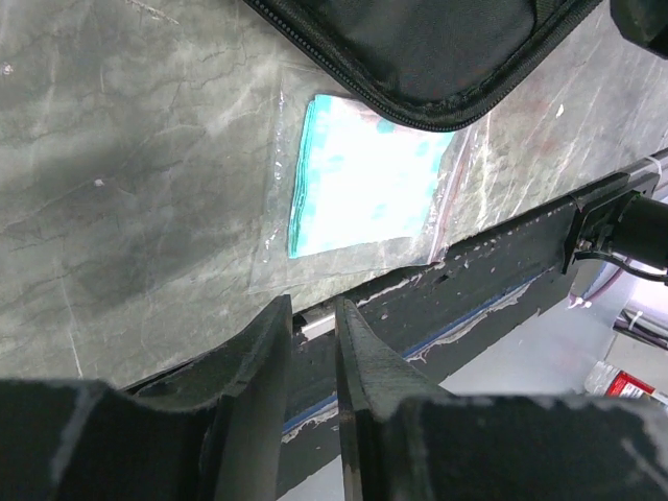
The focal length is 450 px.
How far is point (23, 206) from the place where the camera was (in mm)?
123

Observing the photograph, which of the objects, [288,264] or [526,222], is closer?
[288,264]

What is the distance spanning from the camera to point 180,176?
150 millimetres

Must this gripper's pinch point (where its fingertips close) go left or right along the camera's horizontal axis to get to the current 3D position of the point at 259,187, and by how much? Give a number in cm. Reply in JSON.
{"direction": "left", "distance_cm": 2.2}

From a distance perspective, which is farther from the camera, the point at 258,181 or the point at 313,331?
the point at 313,331

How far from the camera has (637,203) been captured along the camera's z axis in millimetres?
443

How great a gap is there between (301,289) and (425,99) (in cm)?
10.0

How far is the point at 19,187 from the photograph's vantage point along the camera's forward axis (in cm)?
12.1

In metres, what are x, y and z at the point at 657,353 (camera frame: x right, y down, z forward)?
(0.529, 0.168, 0.731)

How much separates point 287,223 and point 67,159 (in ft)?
0.28

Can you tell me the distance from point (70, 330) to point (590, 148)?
39.0 cm

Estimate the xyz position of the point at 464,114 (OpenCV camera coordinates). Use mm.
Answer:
(58, -61, 201)

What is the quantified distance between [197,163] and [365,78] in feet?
0.22

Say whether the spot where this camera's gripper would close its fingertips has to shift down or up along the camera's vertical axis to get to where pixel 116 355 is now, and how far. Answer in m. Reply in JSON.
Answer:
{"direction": "down", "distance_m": 0.020}

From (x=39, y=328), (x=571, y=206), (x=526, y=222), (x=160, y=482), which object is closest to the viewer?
(x=160, y=482)

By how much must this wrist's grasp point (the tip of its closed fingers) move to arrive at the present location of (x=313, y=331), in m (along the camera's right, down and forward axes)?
(-0.003, 0.023, 0.079)

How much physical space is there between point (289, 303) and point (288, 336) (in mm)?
11

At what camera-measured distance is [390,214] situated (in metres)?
0.22

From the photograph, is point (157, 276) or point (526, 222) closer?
point (157, 276)

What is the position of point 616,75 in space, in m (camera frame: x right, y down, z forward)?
(0.218, -0.135, 0.346)

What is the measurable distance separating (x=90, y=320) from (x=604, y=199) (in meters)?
0.44

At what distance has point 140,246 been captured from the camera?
0.494 ft

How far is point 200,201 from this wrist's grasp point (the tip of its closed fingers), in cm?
5.4

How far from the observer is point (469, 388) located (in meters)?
0.41

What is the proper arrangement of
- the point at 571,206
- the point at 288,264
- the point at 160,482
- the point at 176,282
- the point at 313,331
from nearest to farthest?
the point at 160,482
the point at 176,282
the point at 288,264
the point at 313,331
the point at 571,206

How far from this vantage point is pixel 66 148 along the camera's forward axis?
12.4 centimetres

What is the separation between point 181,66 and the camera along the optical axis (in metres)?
0.14
